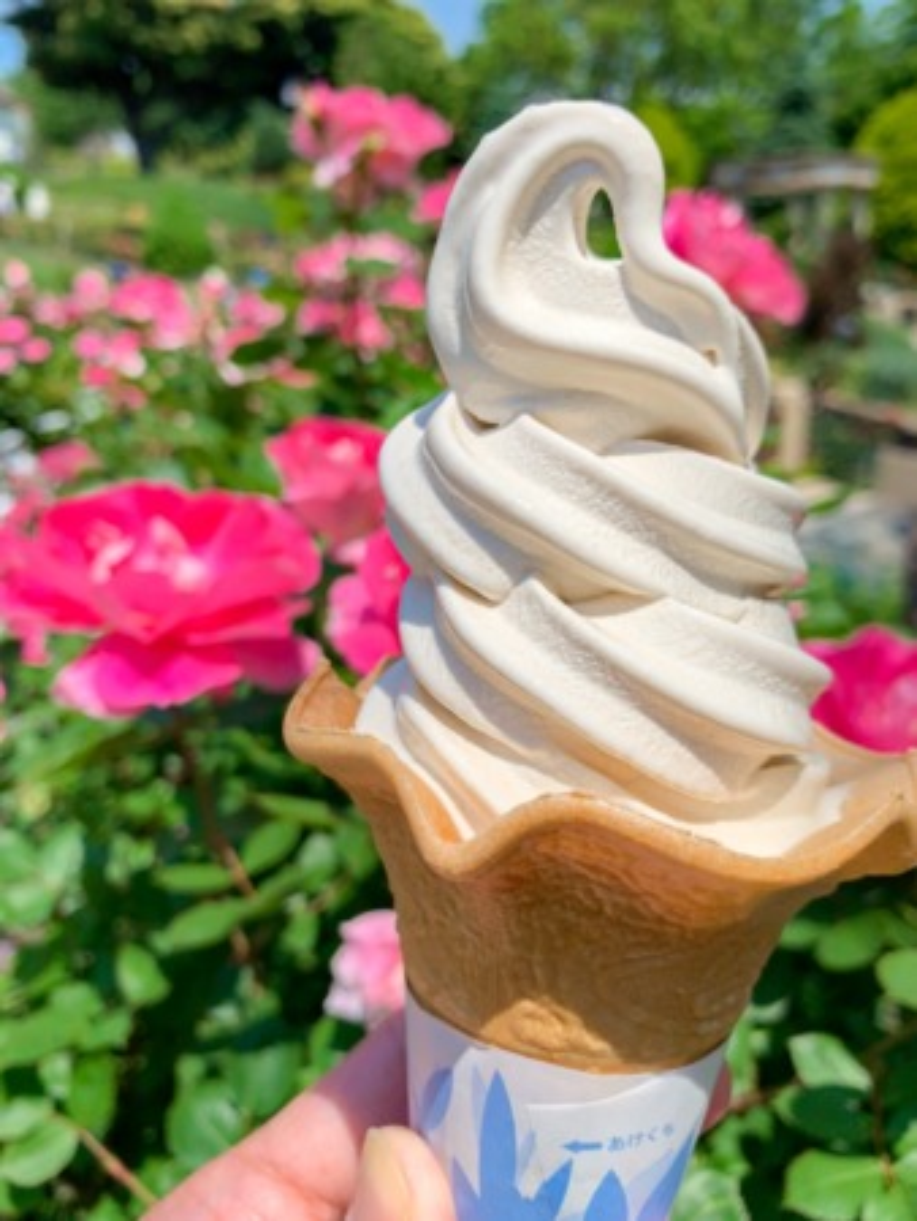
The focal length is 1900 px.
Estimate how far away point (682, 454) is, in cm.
61.8
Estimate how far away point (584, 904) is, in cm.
59.6
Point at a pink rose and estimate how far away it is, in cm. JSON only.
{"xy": [364, 139], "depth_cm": 100.1}
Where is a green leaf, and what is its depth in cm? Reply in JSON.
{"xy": [202, 926], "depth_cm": 72.5}
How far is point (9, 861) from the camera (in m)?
0.785
